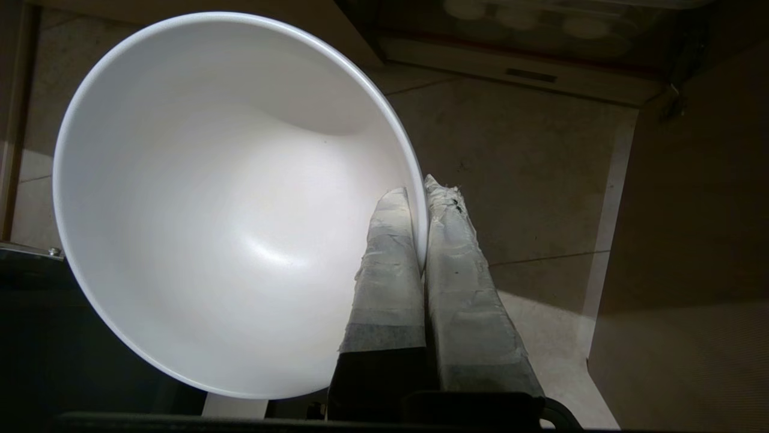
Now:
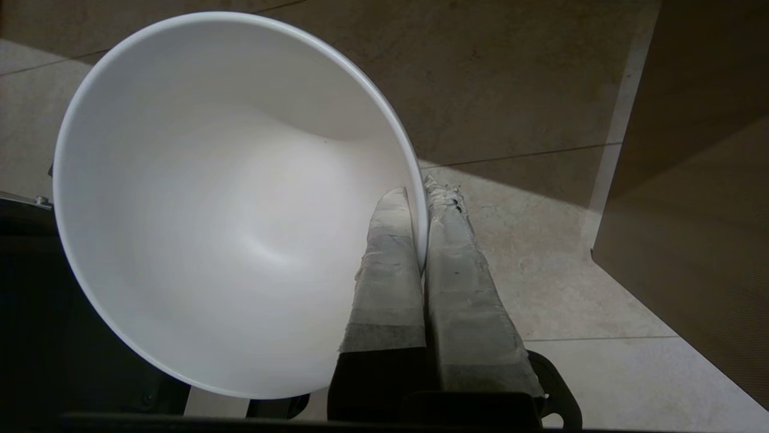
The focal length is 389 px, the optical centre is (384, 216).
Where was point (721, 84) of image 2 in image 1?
[688, 244]
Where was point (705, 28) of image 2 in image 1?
[672, 175]
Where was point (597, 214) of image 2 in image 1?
[591, 320]
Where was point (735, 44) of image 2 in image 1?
[696, 208]
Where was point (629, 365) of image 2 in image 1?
out of view
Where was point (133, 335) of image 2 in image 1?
moved
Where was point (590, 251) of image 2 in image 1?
[585, 359]
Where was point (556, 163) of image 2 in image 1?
[546, 270]
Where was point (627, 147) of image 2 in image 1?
[613, 263]
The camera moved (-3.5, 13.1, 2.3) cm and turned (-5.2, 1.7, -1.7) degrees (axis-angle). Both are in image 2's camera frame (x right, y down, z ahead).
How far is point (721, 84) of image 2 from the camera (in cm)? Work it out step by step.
In image 1: (688, 244)
Lens distortion: small
Without the rotation = (688, 244) rotated by (5.2, -1.7, 1.7) degrees = (668, 217)
Parallax in y = 217 - 84 = 133 px
Pixels from centre = 217 - 216 = 1 px
Depth = (focal length * move down - pixels from centre * move ahead) / parallax = (389 * 13.1 - 1 * 2.3) / 133 = (5095.9 - 2.3) / 133 = 5093.6 / 133 = 38.3 cm
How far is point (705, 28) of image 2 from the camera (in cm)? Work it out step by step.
In image 1: (672, 175)
Lens distortion: small
Without the rotation = (672, 175) rotated by (5.2, -1.7, 1.7) degrees = (660, 149)
Parallax in y = 149 - 28 = 121 px
Pixels from centre = 149 - 216 = -67 px
Depth = (focal length * move down - pixels from centre * move ahead) / parallax = (389 * 13.1 - (-67) * 2.3) / 121 = (5095.9 - (-154.1)) / 121 = 5250 / 121 = 43.4 cm
